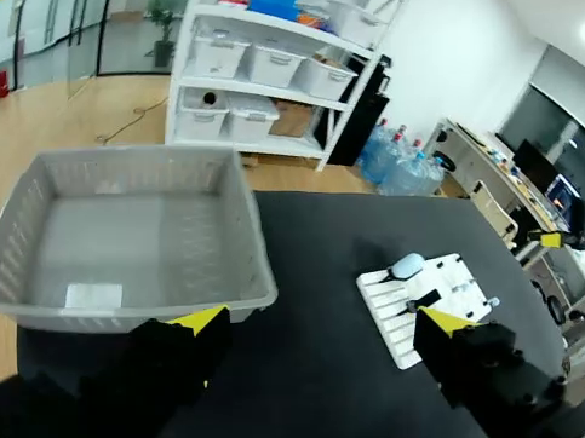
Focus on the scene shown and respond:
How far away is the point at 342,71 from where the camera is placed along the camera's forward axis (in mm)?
1328

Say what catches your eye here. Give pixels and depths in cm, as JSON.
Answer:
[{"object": "box", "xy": [127, 223], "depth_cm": 30.9}, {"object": "white board", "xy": [443, 276], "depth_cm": 42.0}]

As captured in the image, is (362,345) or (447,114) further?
(447,114)

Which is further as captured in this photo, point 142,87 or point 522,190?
point 142,87

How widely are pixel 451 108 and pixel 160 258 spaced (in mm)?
2932

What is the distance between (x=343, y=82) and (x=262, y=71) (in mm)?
505

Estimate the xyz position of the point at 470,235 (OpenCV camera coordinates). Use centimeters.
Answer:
(48.9, 4.7, 58.1)

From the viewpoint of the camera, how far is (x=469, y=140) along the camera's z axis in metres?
1.997

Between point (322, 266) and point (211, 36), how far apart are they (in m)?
1.391

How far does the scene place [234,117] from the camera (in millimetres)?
1459

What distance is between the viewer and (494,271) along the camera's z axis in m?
0.502

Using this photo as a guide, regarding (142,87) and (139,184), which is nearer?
(139,184)

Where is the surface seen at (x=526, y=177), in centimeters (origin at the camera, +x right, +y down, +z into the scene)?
(230.0, -42.0, 171.2)

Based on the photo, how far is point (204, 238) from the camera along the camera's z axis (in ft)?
1.118

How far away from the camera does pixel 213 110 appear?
136.3 centimetres

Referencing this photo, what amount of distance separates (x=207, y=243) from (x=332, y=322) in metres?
0.196

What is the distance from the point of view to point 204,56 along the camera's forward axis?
1110 mm

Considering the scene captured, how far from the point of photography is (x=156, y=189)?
35.6cm
